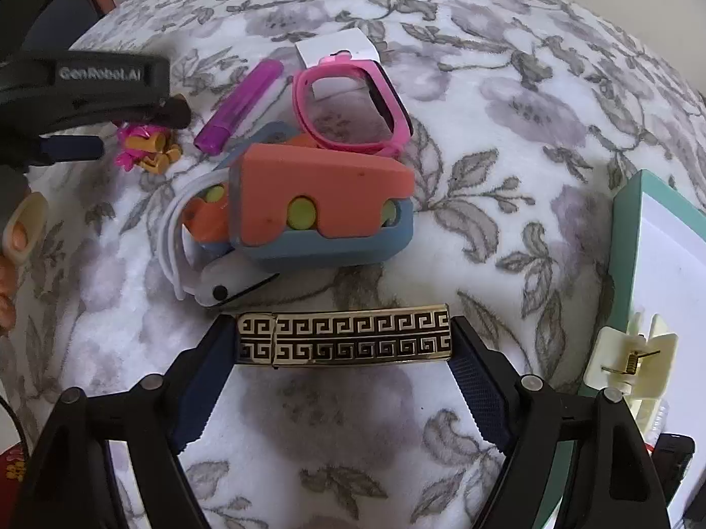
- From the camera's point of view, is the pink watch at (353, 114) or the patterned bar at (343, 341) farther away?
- The pink watch.
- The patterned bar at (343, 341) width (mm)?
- 19 mm.
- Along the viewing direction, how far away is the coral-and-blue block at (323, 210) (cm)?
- 10.0 cm.
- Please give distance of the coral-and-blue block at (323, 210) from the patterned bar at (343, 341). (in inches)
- 1.8 in.
